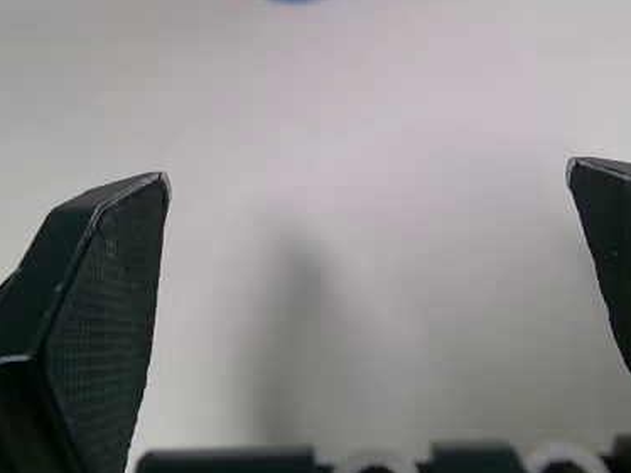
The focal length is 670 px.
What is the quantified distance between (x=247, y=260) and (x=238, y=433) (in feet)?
0.13

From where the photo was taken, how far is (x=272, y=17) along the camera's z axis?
8.60 inches

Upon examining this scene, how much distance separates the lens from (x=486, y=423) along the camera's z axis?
0.442 ft

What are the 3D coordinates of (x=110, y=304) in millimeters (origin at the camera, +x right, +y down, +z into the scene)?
(-23, 8, 77)

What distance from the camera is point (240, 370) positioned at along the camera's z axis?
0.465 feet

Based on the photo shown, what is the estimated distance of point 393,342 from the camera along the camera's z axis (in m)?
0.15

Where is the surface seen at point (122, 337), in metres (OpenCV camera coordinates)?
(-0.023, 0.012, 0.080)

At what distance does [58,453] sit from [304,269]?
3.71 inches

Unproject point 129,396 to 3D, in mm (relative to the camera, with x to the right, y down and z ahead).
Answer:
(-22, 19, 81)

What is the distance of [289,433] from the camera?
0.442ft

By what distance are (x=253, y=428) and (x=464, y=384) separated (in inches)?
1.73

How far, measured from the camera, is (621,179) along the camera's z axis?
8.7cm

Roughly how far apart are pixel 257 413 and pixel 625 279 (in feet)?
0.25

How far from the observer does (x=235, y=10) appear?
0.22 meters

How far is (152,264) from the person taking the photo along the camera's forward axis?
0.312ft

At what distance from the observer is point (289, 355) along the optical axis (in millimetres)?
144

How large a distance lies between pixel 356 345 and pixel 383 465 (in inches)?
3.60

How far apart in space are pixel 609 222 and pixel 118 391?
67 mm
